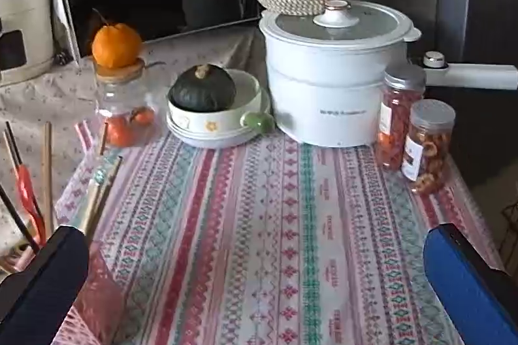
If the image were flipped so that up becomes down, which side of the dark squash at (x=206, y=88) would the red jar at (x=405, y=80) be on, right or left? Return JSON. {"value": "right"}
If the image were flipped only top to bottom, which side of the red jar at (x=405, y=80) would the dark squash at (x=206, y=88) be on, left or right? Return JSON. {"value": "left"}
